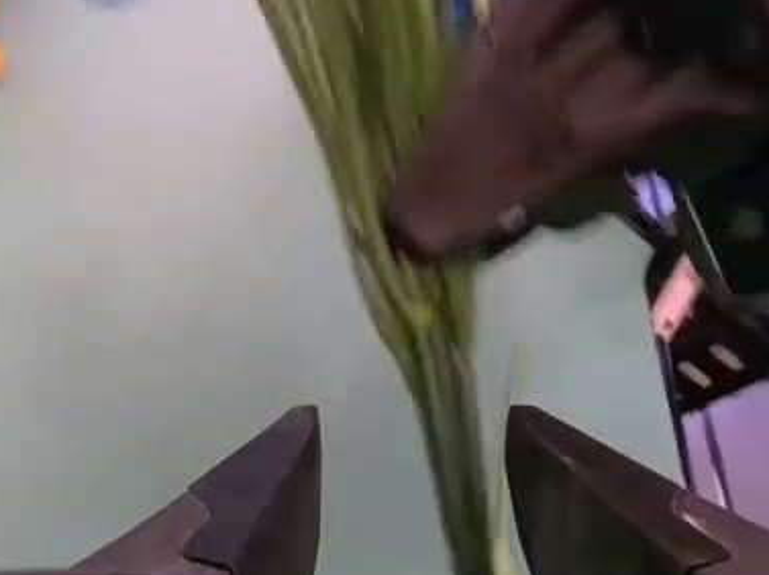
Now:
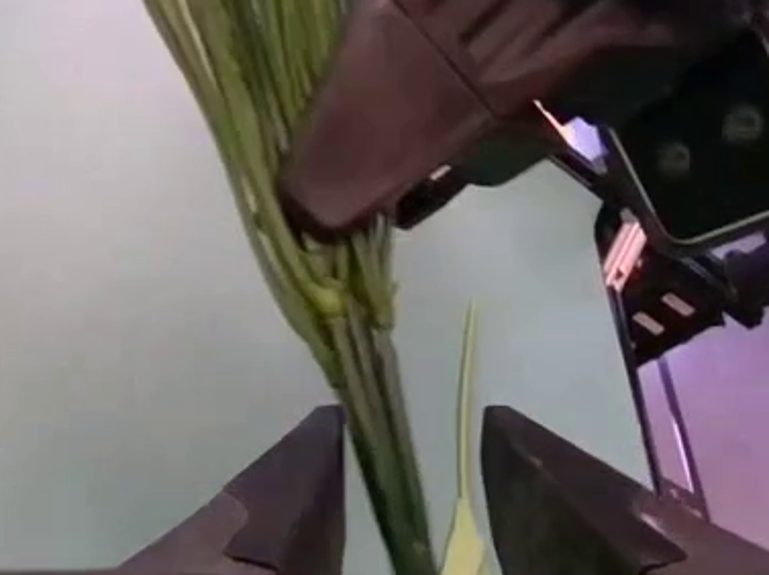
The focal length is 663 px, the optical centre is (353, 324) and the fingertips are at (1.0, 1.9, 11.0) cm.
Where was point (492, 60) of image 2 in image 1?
[585, 113]
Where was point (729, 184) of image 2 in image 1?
out of view
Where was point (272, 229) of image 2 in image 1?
[372, 249]
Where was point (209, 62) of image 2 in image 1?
[334, 104]
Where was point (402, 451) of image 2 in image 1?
[471, 464]
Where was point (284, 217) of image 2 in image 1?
[385, 239]
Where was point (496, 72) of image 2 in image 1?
[587, 125]
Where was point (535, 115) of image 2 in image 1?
[615, 169]
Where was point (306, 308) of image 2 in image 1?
[397, 322]
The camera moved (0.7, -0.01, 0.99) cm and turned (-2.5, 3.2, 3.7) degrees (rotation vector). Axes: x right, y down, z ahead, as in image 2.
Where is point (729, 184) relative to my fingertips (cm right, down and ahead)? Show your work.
Match in image 1: out of view, so can't triangulate
Depth: about 15.9 cm
Right of the camera = (x - centre x) * depth / focal length = (729 - 353) * 15.9 / 663 = 9.0 cm
Down from the camera = (y - centre y) * depth / focal length = (184 - 324) * 15.9 / 663 = -3.4 cm
Offset = (right, down, depth) - fingertips = (9.0, -3.4, 15.9) - (1.0, 1.9, 11.0) = (8.0, -5.3, 4.9) cm
Is that point where the fingertips would close? no
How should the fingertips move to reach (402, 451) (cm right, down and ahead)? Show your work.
Match in image 1: (471, 464)
Lens distortion: small
Corrected for the turn = (471, 464) rotated by (2.5, -3.2, -3.7) degrees = (440, 426)
Shift in x = 440 - 402 = 38 px
Pixels from centre = 440 - 353 = 87 px
Depth = (focal length * move right - pixels from centre * move ahead) / shift = (663 * 0.7 - 87 * 0.99) / 38 = (464.1 - 86.13) / 38 = 377.97 / 38 = 9.9 cm
Right of the camera = (x - centre x) * depth / focal length = (402 - 353) * 9.9 / 663 = 0.7 cm
Down from the camera = (y - centre y) * depth / focal length = (451 - 324) * 9.9 / 663 = 1.9 cm
Offset = (right, down, depth) - fingertips = (0.7, 1.9, 9.9) - (1.0, 1.9, 11.0) = (-0.3, 0.0, -1.1) cm
Is that point where the fingertips would close? yes
